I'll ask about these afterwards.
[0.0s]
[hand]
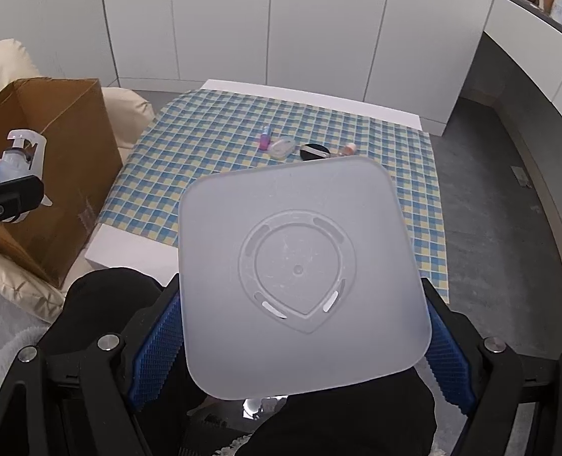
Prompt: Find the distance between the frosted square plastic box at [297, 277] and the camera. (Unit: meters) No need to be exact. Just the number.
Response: 0.10

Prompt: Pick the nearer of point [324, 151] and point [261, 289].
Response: point [261, 289]

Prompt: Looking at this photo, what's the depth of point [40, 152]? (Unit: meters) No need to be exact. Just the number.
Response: 0.14

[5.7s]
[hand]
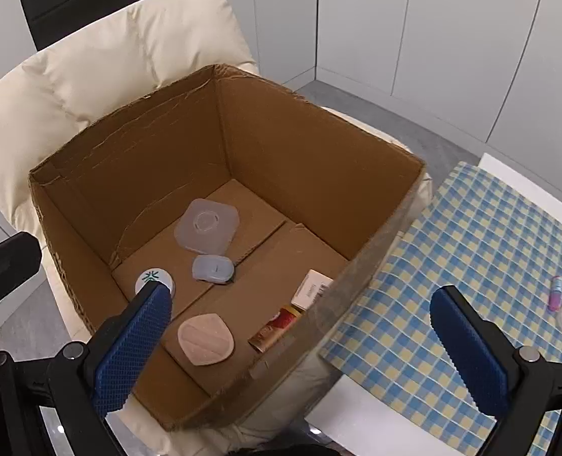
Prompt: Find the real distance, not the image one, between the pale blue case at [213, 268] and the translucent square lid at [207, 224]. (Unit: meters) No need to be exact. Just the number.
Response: 0.07

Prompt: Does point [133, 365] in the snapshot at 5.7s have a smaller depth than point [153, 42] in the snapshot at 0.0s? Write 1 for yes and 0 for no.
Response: 1

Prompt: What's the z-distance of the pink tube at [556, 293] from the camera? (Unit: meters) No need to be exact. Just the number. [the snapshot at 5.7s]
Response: 0.31

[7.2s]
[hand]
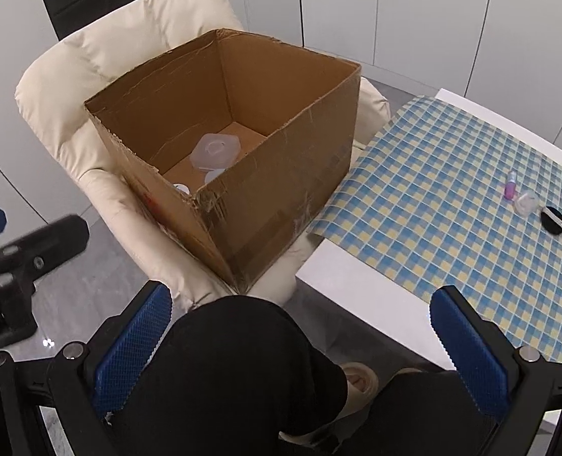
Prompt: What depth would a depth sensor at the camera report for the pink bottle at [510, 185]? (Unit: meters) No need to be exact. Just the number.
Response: 0.41

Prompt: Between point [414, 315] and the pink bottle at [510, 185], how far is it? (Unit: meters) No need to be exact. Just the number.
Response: 0.29

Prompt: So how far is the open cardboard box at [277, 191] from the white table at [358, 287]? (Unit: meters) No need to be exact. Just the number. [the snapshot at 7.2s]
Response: 0.16

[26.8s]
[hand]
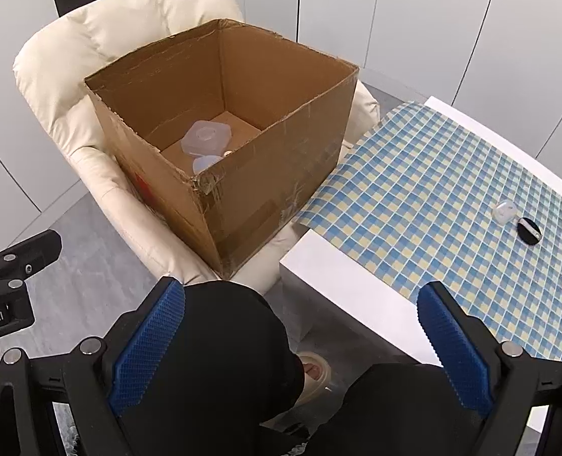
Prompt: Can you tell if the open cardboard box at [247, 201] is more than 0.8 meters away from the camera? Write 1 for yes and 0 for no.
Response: 0

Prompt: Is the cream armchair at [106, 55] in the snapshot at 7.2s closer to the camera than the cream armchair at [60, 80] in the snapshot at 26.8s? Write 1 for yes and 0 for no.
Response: 0

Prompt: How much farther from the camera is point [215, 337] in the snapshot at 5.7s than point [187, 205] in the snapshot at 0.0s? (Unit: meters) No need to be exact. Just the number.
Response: 0.25

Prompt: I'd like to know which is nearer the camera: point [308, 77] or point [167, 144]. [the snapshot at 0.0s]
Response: point [167, 144]

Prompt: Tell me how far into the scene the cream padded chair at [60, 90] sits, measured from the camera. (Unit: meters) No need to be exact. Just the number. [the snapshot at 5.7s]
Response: 0.35

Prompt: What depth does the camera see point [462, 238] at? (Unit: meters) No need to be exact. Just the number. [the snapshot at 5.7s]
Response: 0.40

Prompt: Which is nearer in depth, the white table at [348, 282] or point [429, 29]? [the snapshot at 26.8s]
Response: white table at [348, 282]

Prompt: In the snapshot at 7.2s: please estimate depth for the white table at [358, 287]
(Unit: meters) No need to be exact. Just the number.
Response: 0.38

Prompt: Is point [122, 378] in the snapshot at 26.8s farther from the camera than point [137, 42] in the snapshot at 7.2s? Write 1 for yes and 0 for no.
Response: 0

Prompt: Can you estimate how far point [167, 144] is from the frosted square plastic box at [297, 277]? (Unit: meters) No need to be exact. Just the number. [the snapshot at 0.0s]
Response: 0.55

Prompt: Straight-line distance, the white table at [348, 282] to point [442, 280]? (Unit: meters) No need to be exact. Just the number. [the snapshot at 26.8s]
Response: 0.14

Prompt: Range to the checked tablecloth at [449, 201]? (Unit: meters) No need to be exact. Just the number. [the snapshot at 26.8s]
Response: 0.47

